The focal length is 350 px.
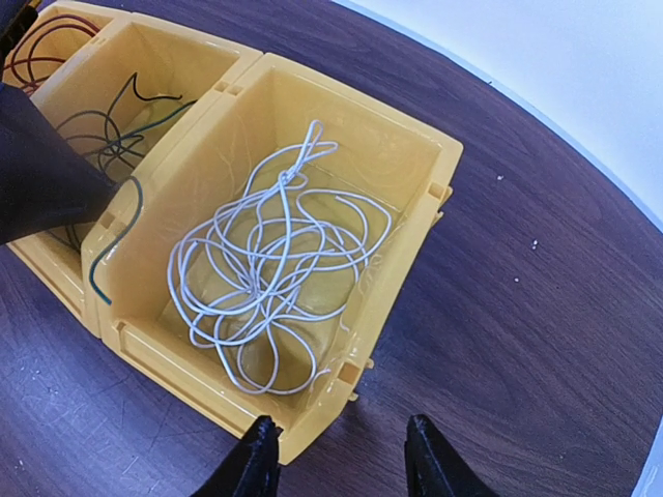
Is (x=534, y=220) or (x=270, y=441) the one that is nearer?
(x=270, y=441)

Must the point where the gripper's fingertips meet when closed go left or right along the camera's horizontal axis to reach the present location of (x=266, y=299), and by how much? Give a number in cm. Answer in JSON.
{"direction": "left", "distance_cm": 4.2}

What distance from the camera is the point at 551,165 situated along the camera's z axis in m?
0.267

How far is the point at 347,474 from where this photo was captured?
0.177m

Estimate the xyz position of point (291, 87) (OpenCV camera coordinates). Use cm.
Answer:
(-2.5, -8.7, 17.8)

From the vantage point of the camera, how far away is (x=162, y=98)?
9.36 inches

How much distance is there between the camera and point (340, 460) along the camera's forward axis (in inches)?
7.07

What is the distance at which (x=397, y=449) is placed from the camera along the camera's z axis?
0.184 meters

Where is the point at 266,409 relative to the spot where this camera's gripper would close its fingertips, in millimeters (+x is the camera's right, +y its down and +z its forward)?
(-33, 20, 54)

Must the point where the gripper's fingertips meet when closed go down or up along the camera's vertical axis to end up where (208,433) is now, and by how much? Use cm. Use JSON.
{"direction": "down", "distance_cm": 5.5}

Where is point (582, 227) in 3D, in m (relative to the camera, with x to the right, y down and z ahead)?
(0.210, -0.016, 0.249)

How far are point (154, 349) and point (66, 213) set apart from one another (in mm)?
76

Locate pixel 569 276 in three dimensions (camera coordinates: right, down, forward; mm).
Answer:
(181, 24, 232)

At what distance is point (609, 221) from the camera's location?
256 mm

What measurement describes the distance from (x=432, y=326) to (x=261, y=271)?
11.1 cm

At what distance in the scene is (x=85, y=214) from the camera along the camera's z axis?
134 millimetres

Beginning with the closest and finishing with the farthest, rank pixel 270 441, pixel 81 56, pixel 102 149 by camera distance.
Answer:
pixel 270 441
pixel 81 56
pixel 102 149

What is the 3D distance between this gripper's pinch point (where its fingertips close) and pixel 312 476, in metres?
0.116

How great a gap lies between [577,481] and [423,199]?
0.246m

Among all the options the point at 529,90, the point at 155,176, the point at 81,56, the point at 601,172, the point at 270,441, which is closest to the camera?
the point at 270,441

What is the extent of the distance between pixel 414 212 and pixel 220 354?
0.429ft

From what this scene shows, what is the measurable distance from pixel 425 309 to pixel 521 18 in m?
0.270

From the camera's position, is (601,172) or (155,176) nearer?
(155,176)

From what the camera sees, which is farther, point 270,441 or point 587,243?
point 587,243

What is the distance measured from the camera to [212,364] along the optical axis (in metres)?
0.172

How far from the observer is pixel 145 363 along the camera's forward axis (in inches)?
5.87

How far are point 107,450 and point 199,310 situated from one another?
0.387 feet
